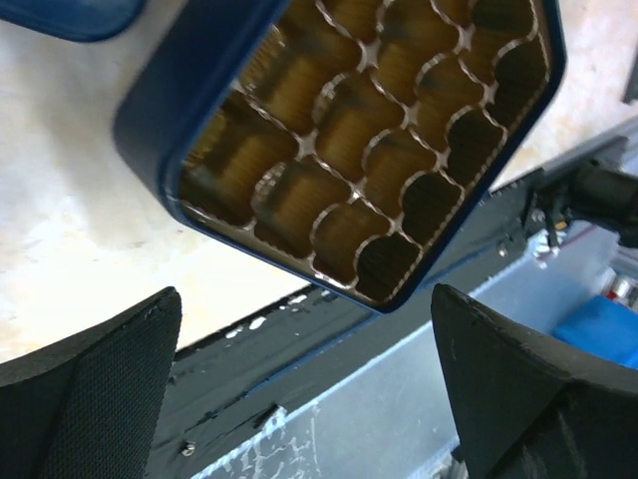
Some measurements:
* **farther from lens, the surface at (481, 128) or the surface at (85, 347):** The surface at (481, 128).
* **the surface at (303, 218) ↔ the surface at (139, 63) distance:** 0.095 m.
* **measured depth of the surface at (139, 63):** 0.166 m.
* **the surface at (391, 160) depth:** 0.225 m.
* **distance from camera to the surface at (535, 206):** 0.453 m.
